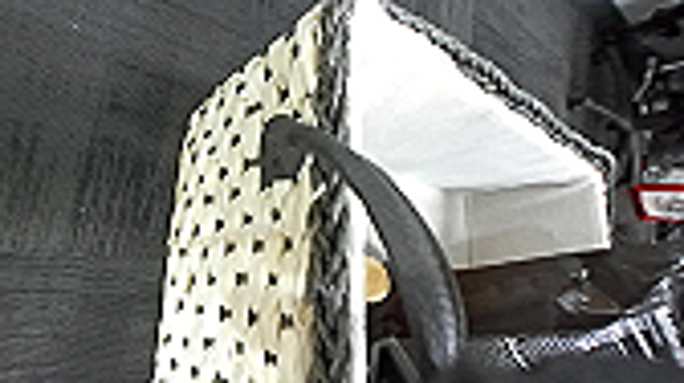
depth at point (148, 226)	56 centimeters.
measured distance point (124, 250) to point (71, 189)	11 centimeters.
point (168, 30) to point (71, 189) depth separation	8 centimeters.
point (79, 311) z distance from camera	51 centimeters.
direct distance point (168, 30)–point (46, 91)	20 centimeters.
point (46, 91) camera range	49 centimeters.
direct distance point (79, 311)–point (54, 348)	5 centimeters.
